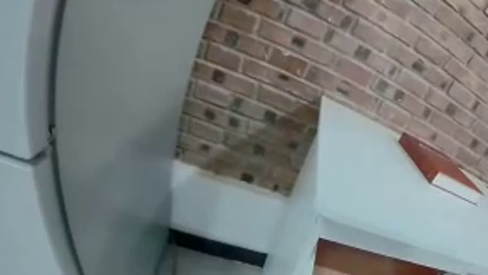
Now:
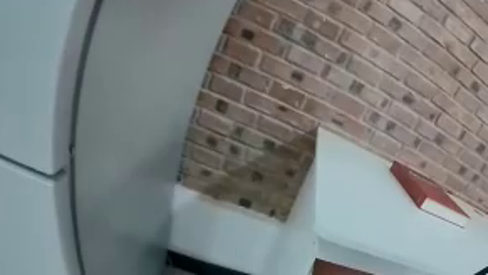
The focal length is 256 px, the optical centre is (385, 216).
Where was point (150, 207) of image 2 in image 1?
[147, 185]
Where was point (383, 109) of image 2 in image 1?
[391, 77]
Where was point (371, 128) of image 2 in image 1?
[378, 97]
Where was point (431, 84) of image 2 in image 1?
[443, 51]
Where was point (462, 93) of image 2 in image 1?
[475, 60]
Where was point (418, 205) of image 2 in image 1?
[429, 180]
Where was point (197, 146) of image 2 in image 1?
[194, 120]
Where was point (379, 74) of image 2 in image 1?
[387, 39]
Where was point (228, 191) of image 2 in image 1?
[229, 166]
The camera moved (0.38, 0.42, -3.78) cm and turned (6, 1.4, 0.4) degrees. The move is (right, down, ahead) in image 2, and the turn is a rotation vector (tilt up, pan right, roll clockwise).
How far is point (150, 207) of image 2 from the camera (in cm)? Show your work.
Same point in image 1: (147, 185)
Lens distortion: too large to triangulate
Depth: about 55.6 cm
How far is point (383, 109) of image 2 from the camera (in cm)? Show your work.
Same point in image 1: (391, 77)
Lens distortion: too large to triangulate
Depth: about 85.1 cm
